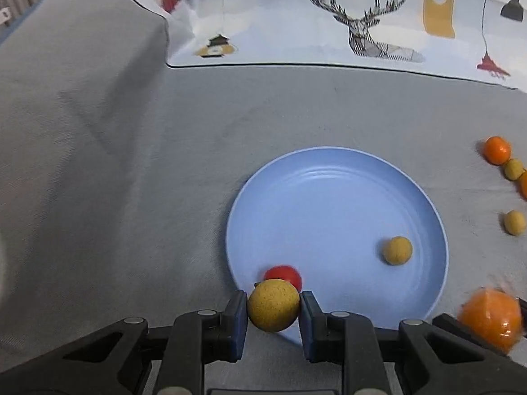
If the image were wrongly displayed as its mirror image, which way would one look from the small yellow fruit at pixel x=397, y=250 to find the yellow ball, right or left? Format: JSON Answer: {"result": "right"}
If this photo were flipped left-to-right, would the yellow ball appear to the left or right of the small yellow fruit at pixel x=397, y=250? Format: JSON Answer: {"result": "right"}
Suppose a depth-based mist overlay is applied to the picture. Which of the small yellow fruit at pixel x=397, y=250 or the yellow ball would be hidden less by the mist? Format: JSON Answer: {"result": "the yellow ball"}
